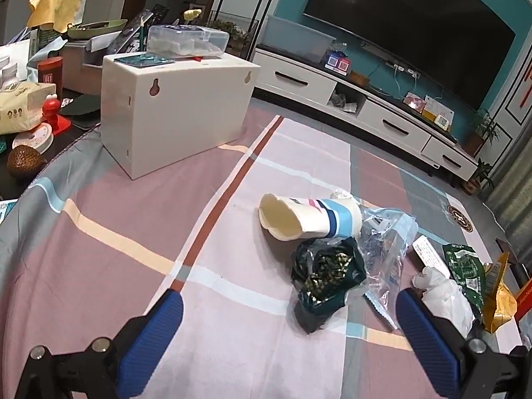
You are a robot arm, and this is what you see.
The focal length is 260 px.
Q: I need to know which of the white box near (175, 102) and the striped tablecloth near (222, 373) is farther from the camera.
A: The white box
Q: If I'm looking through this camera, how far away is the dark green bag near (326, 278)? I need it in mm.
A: About 196 mm
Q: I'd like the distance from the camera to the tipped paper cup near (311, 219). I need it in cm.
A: About 21.3 cm
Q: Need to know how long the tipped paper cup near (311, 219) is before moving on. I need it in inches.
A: About 4.1 in
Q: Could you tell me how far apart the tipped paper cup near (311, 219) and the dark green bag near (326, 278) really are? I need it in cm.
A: About 5.0 cm
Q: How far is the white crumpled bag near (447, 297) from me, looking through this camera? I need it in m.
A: About 0.210 m
